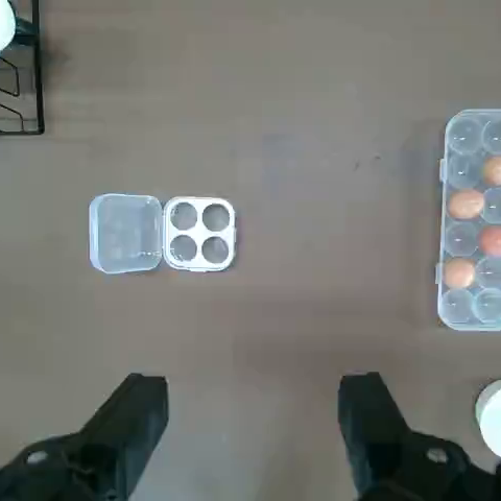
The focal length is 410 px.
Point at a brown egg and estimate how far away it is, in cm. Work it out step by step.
Pixel: (464, 204)
Opposite edges: (448, 204), (483, 204)
Size in the image = 483 - 448 = 35 px
True size ≈ 4.4 cm
Distance = focal length · true size / size in the image = 410 · 4.4 / 35 = 51.5 cm
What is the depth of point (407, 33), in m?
0.565
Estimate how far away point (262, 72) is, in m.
0.580
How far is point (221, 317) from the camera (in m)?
0.620
